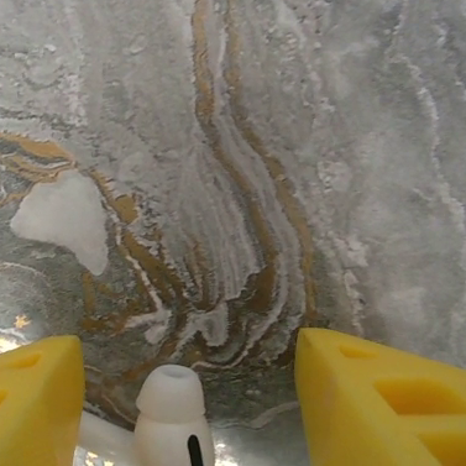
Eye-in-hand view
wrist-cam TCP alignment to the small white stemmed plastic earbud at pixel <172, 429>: 0.3 centimetres left, 0.8 centimetres down.
